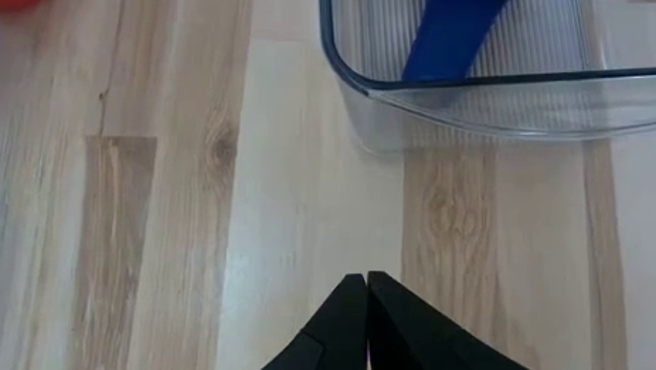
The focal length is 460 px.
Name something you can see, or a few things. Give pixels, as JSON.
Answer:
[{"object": "basket", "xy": [502, 95]}]

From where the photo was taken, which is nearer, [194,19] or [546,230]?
[546,230]

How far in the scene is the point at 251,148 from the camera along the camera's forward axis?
243 millimetres

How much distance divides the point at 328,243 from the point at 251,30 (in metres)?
0.127

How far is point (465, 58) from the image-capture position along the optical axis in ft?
0.823

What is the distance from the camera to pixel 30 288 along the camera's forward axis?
228 millimetres

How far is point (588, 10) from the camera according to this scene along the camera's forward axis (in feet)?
0.839

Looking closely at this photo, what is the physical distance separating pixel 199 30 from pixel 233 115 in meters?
0.056

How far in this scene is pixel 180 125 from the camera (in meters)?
0.248

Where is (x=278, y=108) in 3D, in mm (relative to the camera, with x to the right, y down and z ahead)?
(-27, -41, 249)

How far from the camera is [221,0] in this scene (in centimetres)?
26.7

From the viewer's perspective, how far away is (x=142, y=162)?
24.4cm

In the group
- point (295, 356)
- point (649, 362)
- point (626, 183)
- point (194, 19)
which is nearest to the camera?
point (295, 356)

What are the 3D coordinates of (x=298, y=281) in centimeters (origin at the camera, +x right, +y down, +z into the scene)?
(-1.5, 4.8, 22.4)

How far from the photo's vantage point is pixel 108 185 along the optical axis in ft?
0.791

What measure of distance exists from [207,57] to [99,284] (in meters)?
0.134

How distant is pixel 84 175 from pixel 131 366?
0.103 metres
